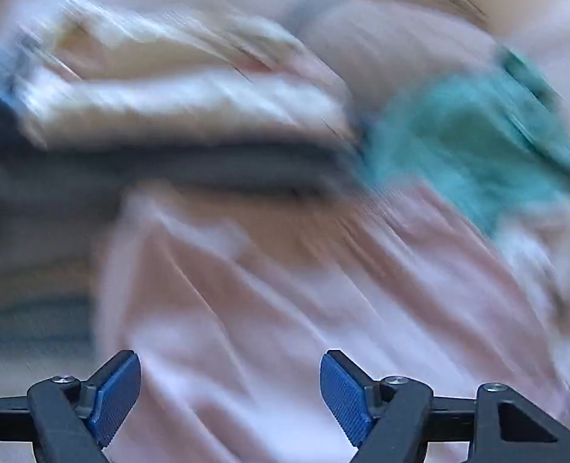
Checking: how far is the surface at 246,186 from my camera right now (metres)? Approximately 0.323 m.
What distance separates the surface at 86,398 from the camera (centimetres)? Approximately 8.6 cm.
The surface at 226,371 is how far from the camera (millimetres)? Approximately 244 mm.
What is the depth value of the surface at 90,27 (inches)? Approximately 10.7 in.
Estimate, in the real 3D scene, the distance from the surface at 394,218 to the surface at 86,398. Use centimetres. Approximately 32.2 cm.
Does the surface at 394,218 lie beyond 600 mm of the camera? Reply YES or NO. NO.
